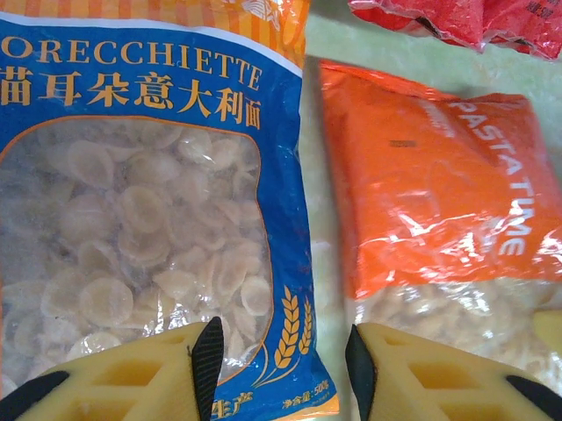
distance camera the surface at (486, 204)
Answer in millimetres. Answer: 236
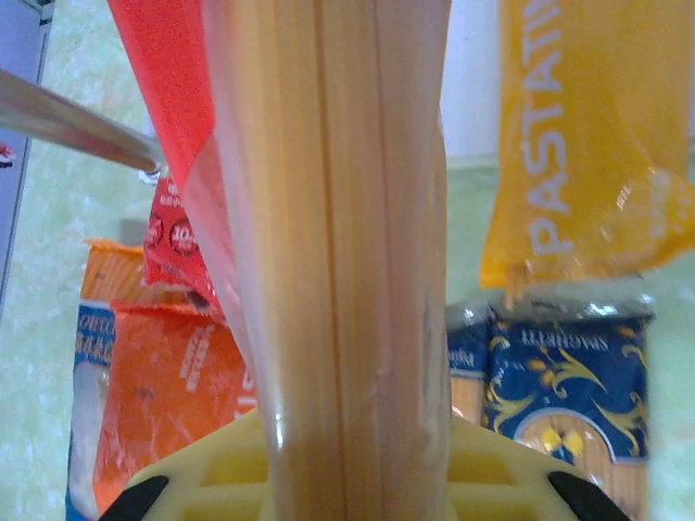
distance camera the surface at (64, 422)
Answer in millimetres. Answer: 426
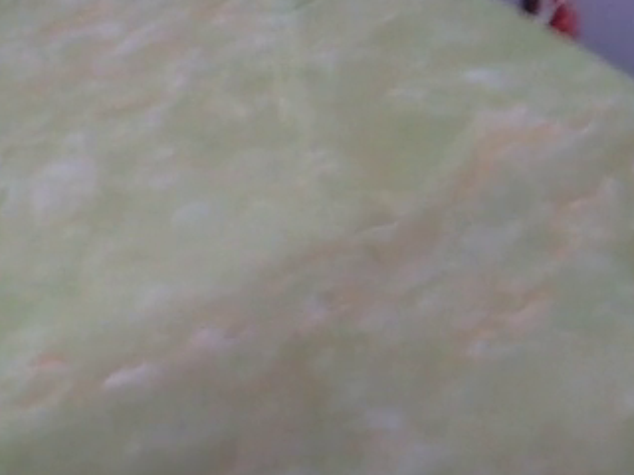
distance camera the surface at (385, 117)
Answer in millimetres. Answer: 280
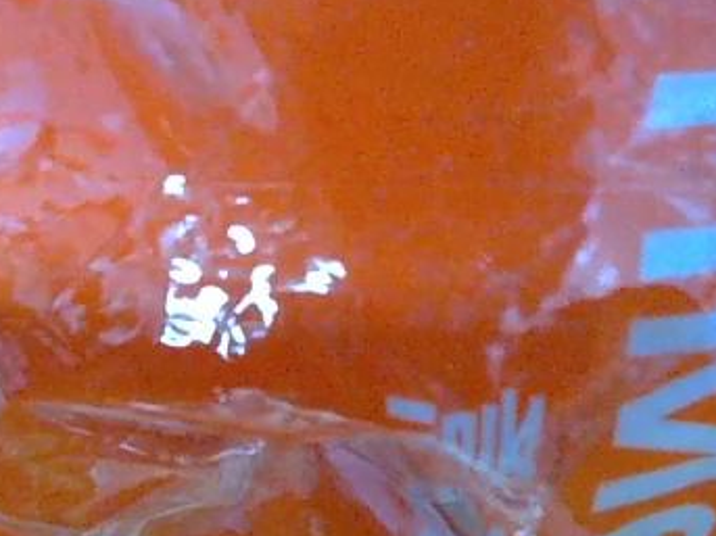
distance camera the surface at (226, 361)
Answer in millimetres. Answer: 68
